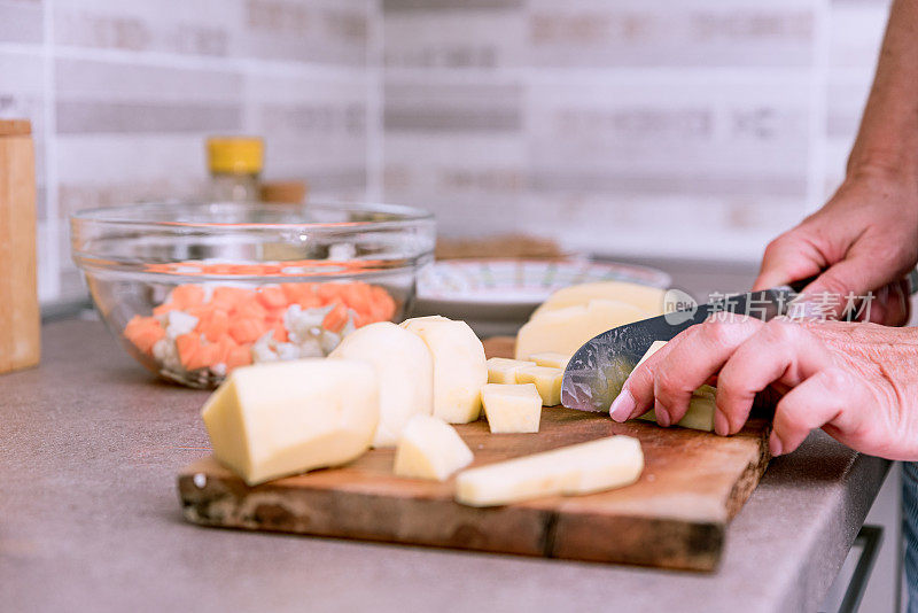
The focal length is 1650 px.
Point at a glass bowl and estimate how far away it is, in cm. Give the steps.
Location: (246, 278)
Opposite edges: (91, 288), (432, 257)
Span in the image = √((432 - 91)² + (288 - 257)²) = 342 px
True span ≈ 19.9 cm
Depth = focal length × true span / span in the image = 1650 × 19.9 / 342 = 96.0 cm
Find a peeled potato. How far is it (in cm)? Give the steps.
Location: (605, 293)
Opposite edges: (536, 309), (663, 295)
Span in the image = √((663 - 536)² + (309 - 295)²) = 128 px
True span ≈ 8.1 cm
Depth = focal length × true span / span in the image = 1650 × 8.1 / 128 = 104.4 cm
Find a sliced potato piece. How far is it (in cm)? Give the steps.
Location: (554, 472)
Opposite edges: (456, 490), (642, 456)
Span in the image = √((642 - 456)² + (490 - 456)²) = 189 px
True span ≈ 8.2 cm
Depth = focal length × true span / span in the image = 1650 × 8.2 / 189 = 71.6 cm
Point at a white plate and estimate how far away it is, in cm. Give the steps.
Location: (513, 287)
Opposite edges: (419, 299), (662, 271)
Span in the image = √((662 - 419)² + (299 - 271)²) = 245 px
True span ≈ 18.5 cm
Depth = focal length × true span / span in the image = 1650 × 18.5 / 245 = 124.6 cm
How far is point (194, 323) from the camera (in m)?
0.941
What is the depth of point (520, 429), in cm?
81.4
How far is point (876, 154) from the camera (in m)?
1.095
